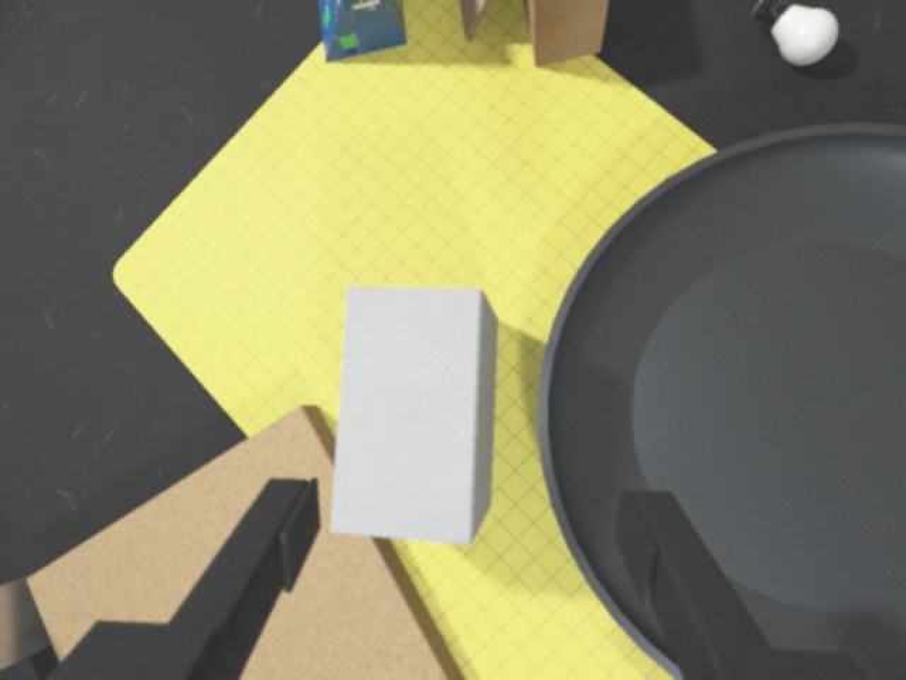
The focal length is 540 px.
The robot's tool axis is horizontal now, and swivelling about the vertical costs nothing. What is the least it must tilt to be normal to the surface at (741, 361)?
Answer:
about 90 deg
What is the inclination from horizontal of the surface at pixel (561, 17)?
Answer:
about 90 deg
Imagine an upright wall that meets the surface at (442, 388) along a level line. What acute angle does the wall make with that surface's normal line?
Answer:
about 0 deg
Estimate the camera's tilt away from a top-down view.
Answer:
about 11 deg
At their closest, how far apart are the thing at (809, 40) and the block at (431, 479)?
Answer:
about 19.5 cm
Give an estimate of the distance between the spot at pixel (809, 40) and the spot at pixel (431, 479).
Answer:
about 27.3 cm
